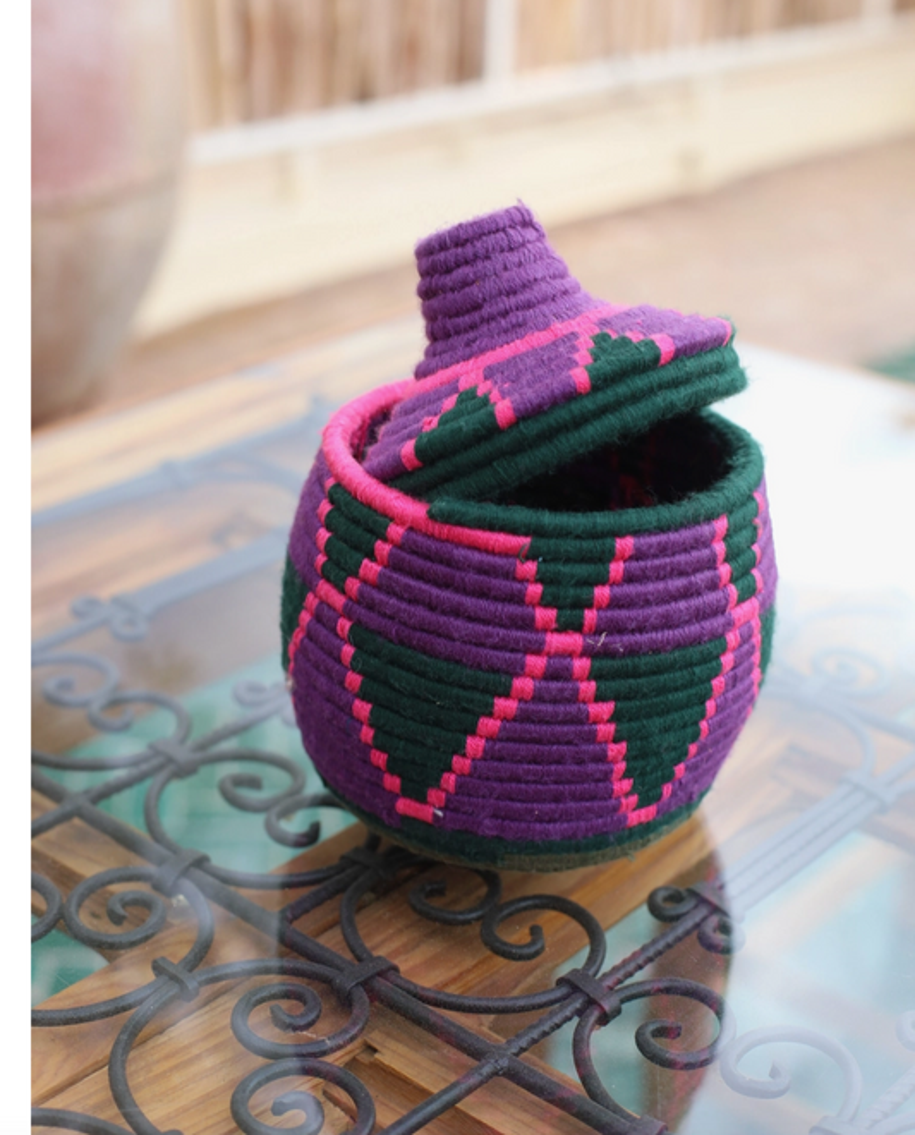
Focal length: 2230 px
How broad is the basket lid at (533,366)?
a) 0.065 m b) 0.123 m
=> b
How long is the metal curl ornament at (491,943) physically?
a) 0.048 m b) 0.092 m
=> b
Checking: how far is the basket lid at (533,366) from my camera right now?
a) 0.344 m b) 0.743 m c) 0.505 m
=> b
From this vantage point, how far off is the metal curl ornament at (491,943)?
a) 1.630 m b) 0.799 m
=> b
